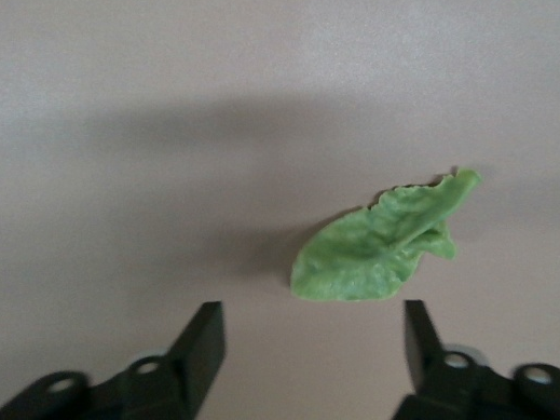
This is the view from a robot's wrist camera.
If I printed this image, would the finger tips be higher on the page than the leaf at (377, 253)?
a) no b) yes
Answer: a
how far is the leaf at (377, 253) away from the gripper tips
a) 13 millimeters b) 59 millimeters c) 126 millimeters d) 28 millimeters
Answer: c
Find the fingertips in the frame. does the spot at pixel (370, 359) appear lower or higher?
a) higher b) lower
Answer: b
